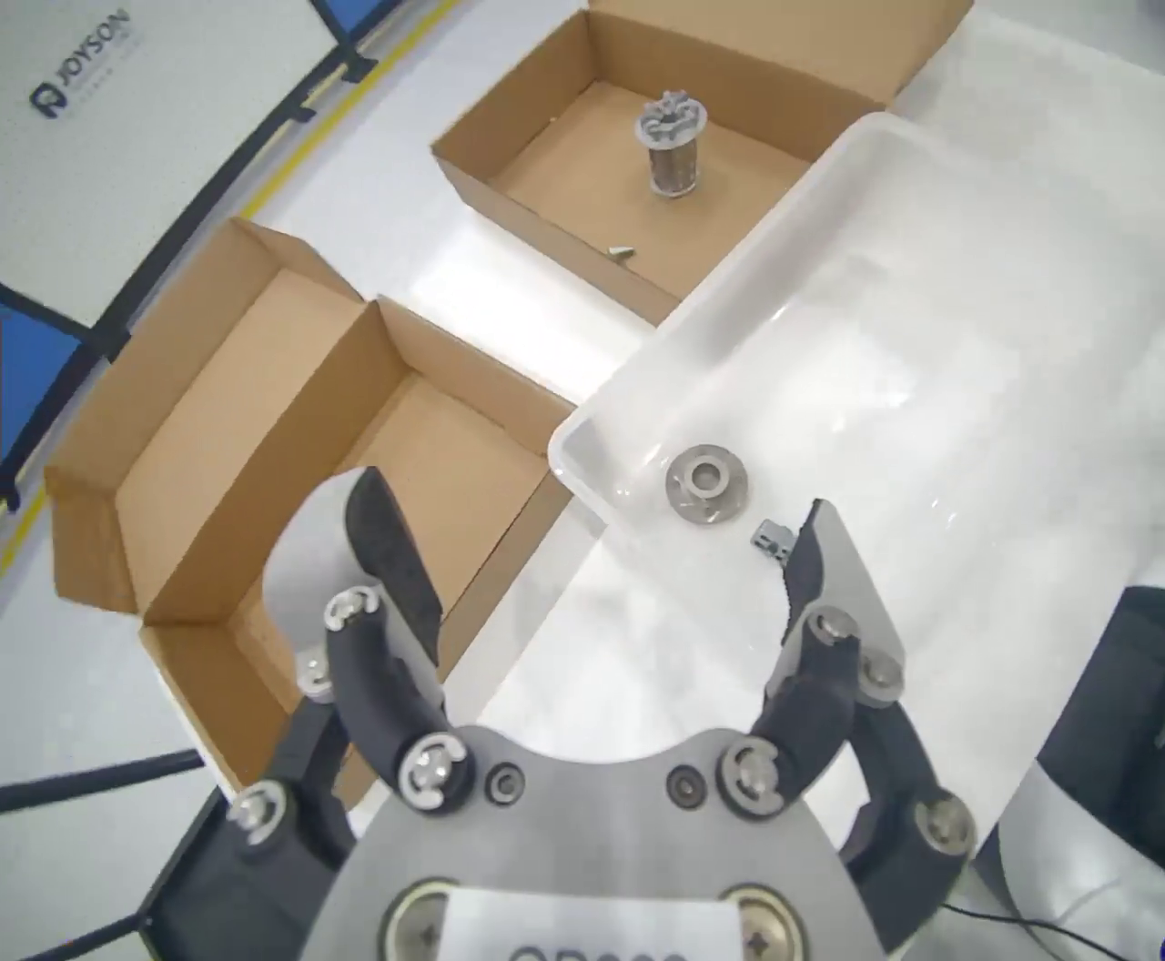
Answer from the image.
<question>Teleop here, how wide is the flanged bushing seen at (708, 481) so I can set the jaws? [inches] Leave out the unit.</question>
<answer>2.1</answer>
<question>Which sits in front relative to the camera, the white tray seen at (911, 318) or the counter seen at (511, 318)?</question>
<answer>white tray</answer>
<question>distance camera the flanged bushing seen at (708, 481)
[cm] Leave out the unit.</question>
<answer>30.0</answer>
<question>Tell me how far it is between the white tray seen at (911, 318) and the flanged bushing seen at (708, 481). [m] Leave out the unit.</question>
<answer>0.191</answer>
